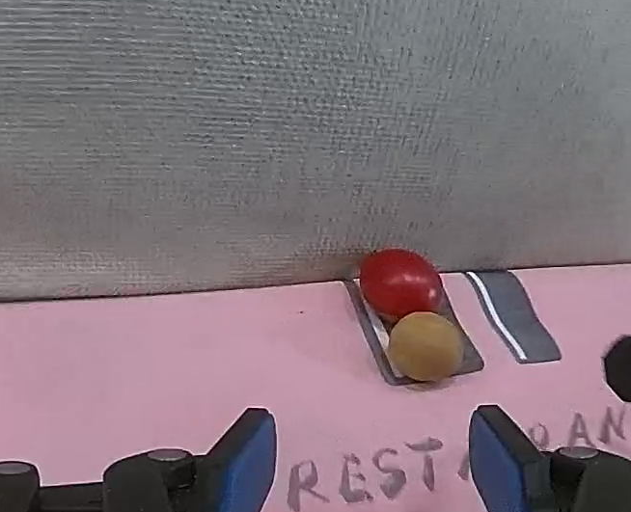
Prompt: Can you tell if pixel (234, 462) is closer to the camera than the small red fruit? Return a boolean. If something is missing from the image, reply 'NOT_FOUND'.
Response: True

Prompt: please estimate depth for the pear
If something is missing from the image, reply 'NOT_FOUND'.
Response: NOT_FOUND

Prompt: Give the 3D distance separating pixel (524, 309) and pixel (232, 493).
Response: 237 mm.

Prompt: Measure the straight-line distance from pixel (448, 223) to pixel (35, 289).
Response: 172 mm.

